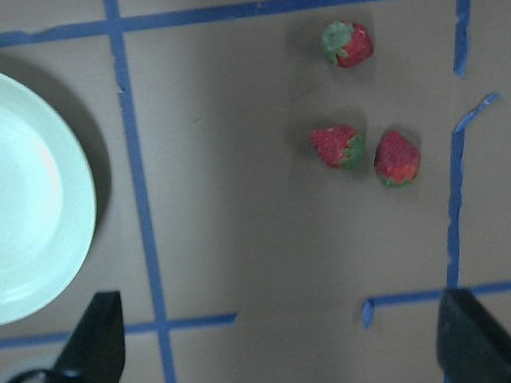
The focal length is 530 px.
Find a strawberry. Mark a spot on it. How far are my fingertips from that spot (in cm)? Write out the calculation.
Where the fingertips would meet: at (279, 306), depth ≈ 15.9 cm
Strawberry: at (348, 45), depth ≈ 33.6 cm
Ahead = object depth − fingertip depth = 33.6 − 15.9 = 17.7 cm
Right of the fingertips ≈ 5.7 cm
Down from the fingertips ≈ -12.4 cm
Total distance = √(ahead² + right² + down²) = √(17.7² + 5.7² + (-12.4)²) = 22.4 cm
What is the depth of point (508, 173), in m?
0.398
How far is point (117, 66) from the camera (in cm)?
36.6
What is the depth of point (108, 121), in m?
0.378
